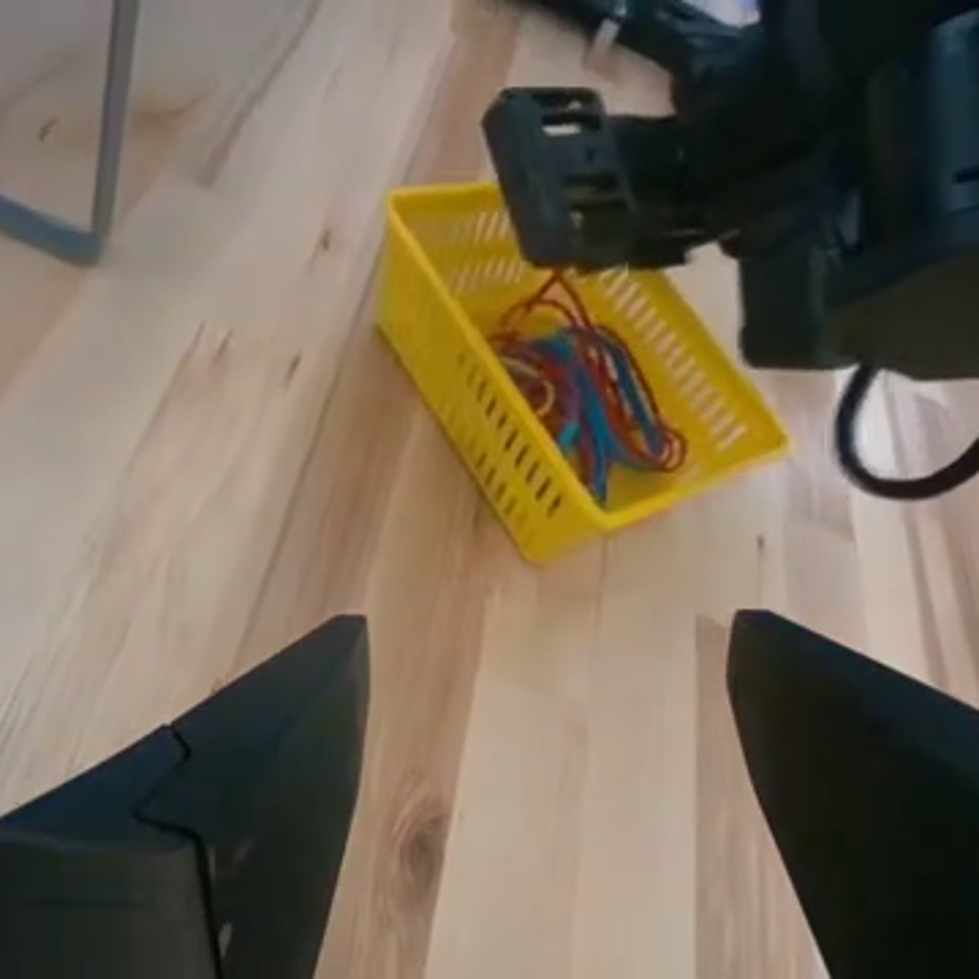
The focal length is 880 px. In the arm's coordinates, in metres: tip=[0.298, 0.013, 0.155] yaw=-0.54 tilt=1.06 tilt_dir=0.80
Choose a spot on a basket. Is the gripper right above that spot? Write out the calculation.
Basket: pixel (455, 243)
Where the gripper would land: (285, 933)
Gap right in the picture ≈ 0.022 m
Gap up in the picture ≈ 0.243 m
Picture right, in the arm's axes = (cos(yaw), sin(yaw)) = (cos(-0.54), sin(-0.54)) = (0.858, -0.514)
Picture up, in the arm's axes = (-sin(yaw), cos(yaw)) = (0.514, 0.858)
Move = gap right · picture right + gap up · picture up = 0.022 · (0.858, -0.514) + 0.243 · (0.514, 0.858) = (0.144, 0.197) m
Target = tip + move = (0.298, 0.013) + (0.144, 0.197) = (0.442, 0.210) m
Distance to move = √(0.144² + 0.197²) = 0.244 m
Lined up (within 0.02 m)? 0.244 ≥ 0.02, so no
